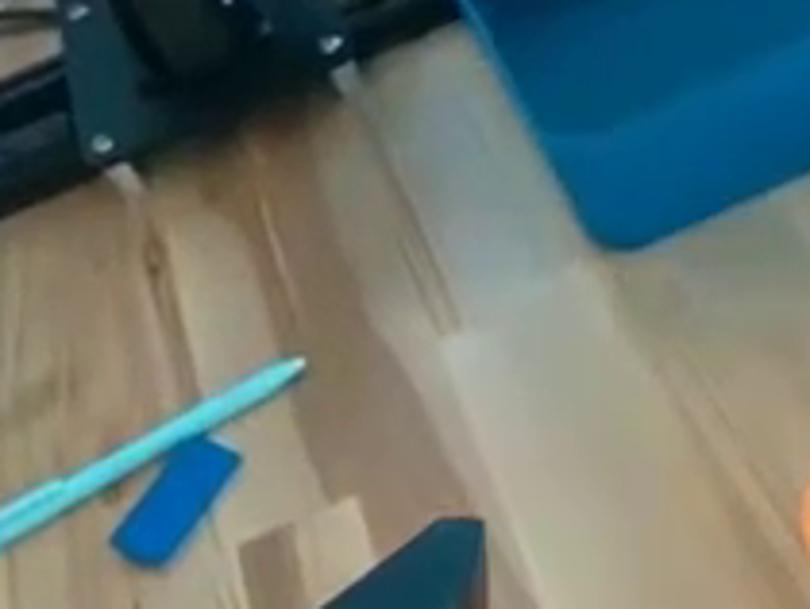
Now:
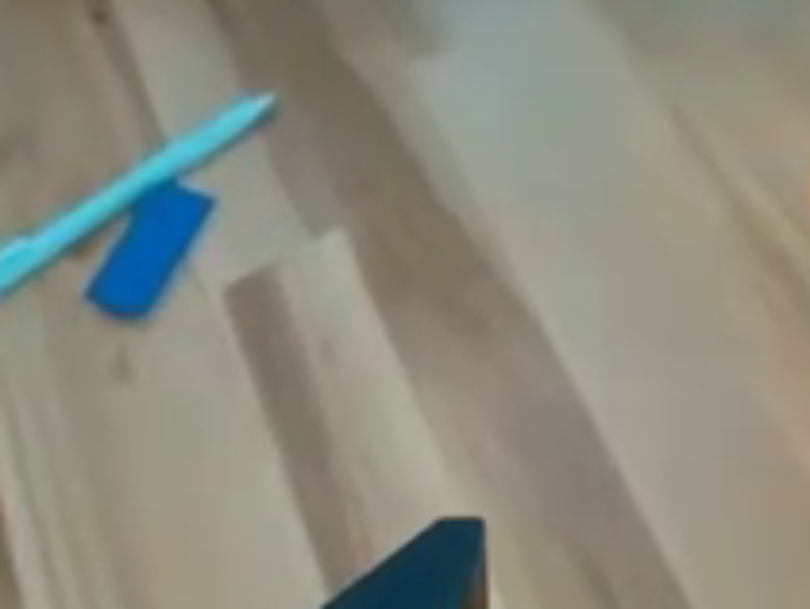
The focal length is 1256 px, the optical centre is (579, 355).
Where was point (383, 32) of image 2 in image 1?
[416, 308]
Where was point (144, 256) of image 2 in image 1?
[170, 506]
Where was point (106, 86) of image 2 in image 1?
[151, 337]
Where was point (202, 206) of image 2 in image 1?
[229, 462]
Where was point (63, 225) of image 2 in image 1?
[96, 469]
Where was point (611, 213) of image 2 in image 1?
[615, 502]
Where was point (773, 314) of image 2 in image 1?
out of view
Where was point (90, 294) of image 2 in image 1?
[114, 540]
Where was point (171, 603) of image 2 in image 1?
out of view
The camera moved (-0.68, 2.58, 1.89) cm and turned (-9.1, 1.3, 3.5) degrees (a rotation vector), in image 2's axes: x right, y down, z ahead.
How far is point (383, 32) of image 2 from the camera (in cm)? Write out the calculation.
Match in image 1: (416, 308)
Lens distortion: small
Without the rotation = (416, 308) rotated by (9.1, -1.3, -3.5) degrees = (375, 116)
Parallax in y = 116 - 32 = 84 px
Pixels from centre = 116 - 355 = -239 px
Depth = (focal length * move down - pixels from centre * move ahead) / parallax = (1256 * 2.58 - (-239) * 1.89) / 84 = (3240.48 - (-451.71)) / 84 = 3692.19 / 84 = 44.0 cm
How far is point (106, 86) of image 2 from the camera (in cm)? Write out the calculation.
Match in image 1: (151, 337)
Lens distortion: small
Without the rotation = (151, 337) rotated by (9.1, -1.3, -3.5) degrees = (106, 162)
Parallax in y = 162 - 86 = 76 px
Pixels from centre = 162 - 355 = -193 px
Depth = (focal length * move down - pixels from centre * move ahead) / parallax = (1256 * 2.58 - (-193) * 1.89) / 76 = (3240.48 - (-364.77)) / 76 = 3605.25 / 76 = 47.4 cm
